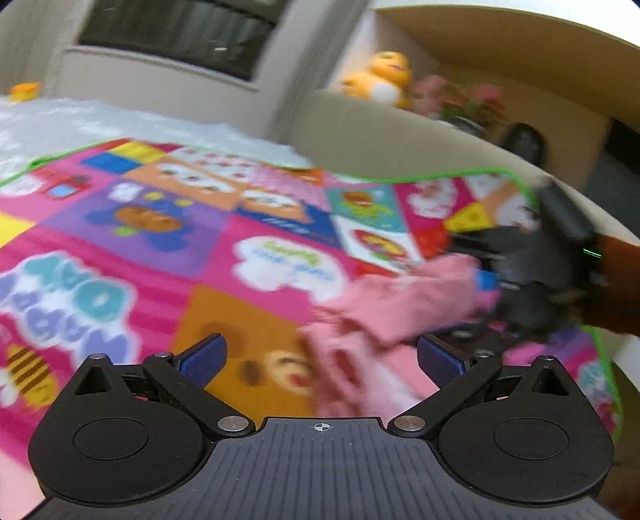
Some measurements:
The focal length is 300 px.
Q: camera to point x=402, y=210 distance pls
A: 28.8 inches
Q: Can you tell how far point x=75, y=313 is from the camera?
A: 6.3 inches
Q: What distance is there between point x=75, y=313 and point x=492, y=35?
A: 54.7 inches
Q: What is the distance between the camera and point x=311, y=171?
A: 34.4 inches
